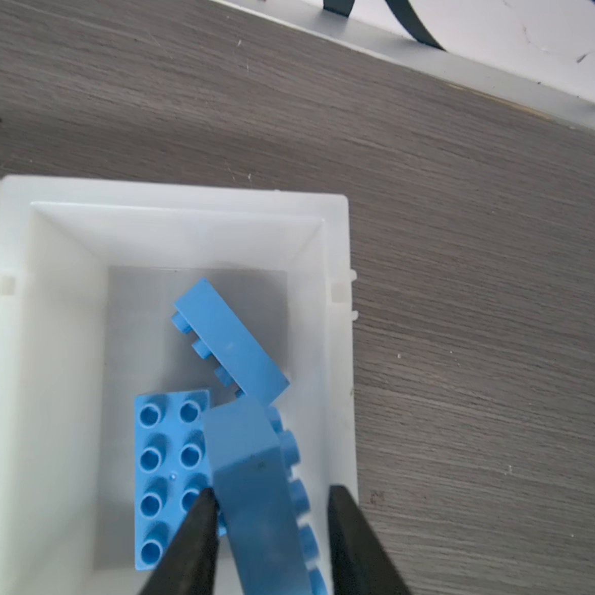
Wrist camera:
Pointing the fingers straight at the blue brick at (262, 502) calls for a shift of 2 mm left and 10 mm up.
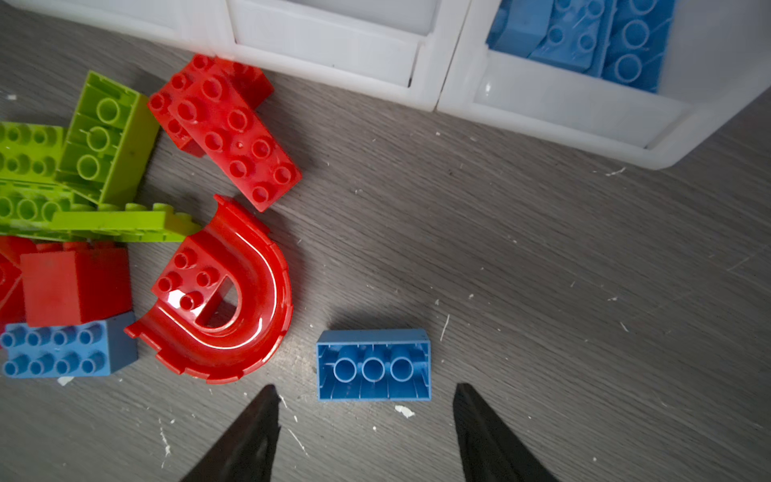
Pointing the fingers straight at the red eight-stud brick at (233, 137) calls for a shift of 68 mm left and 70 mm up.
